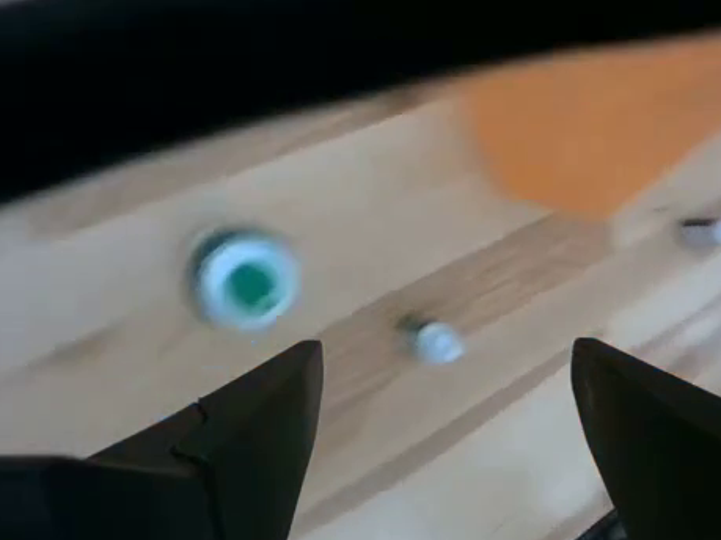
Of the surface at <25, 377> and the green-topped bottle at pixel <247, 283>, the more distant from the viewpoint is the surface at <25, 377>.
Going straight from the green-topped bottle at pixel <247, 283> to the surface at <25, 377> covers 14 centimetres.
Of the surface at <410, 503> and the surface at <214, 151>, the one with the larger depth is the surface at <410, 503>.
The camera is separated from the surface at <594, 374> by 9 centimetres.
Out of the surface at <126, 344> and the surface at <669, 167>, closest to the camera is the surface at <126, 344>.
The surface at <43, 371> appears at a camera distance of 23 centimetres.
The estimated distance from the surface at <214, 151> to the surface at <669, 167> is 31 centimetres.
